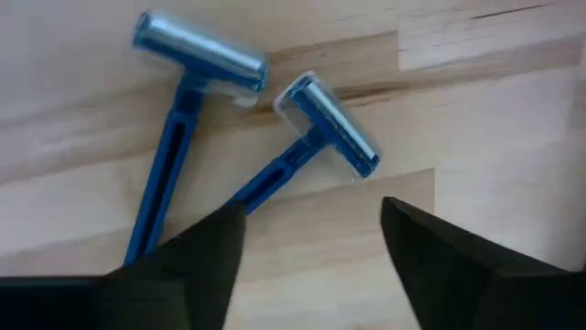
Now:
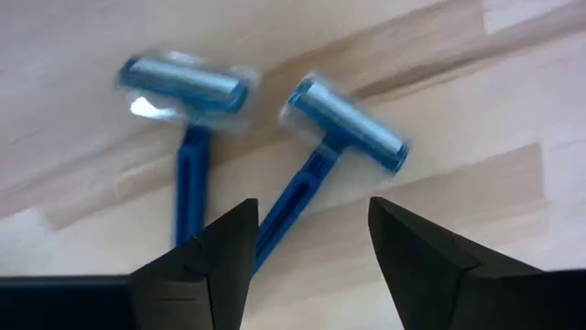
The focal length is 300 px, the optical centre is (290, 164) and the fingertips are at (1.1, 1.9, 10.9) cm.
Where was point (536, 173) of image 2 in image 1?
[429, 193]
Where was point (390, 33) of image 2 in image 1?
[320, 53]
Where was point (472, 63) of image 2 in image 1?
[384, 93]
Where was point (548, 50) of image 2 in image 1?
[444, 94]
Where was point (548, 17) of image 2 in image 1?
[446, 67]
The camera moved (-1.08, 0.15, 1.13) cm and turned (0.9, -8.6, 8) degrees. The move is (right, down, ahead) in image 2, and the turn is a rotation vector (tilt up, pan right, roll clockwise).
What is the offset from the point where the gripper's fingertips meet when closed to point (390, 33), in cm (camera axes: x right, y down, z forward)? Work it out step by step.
Match in image 1: (320, 53)
Lens distortion: small
Without the rotation = (320, 53) rotated by (-0.9, 8.6, -8) degrees = (350, 50)
Shift in x = 350 - 390 = -40 px
Pixels from centre = 350 - 290 = 60 px
Depth = (focal length · move right - pixels from centre · move ahead) / shift = (300 · (-1.08) - 60 · 1.13) / (-40) = (-324 - 67.8) / (-40) = -391.8 / (-40) = 9.8 cm
Right of the camera = (x - centre x) · depth / focal length = (390 - 290) · 9.8 / 300 = 3.3 cm
Down from the camera = (y - centre y) · depth / focal length = (33 - 164) · 9.8 / 300 = -4.3 cm
From the fingertips = (right, down, depth) - fingertips = (3.3, -4.3, 9.8) - (1.1, 1.9, 10.9) = (2.2, -6.2, -1.1) cm
Between the fingers? no
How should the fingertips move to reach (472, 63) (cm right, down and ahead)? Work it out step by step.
Match in image 1: (384, 93)
Lens distortion: small
Without the rotation = (384, 93) rotated by (-0.9, 8.6, -8) degrees = (424, 78)
Shift in x = 424 - 472 = -48 px
Pixels from centre = 424 - 290 = 134 px
Depth = (focal length · move right - pixels from centre · move ahead) / shift = (300 · (-1.08) - 134 · 1.13) / (-48) = (-324 - 151.42) / (-48) = -475.42 / (-48) = 9.9 cm
Right of the camera = (x - centre x) · depth / focal length = (472 - 290) · 9.9 / 300 = 6.0 cm
Down from the camera = (y - centre y) · depth / focal length = (63 - 164) · 9.9 / 300 = -3.3 cm
From the fingertips = (right, down, depth) - fingertips = (6.0, -3.3, 9.9) - (1.1, 1.9, 10.9) = (4.9, -5.2, -1.0) cm
Between the fingers? no
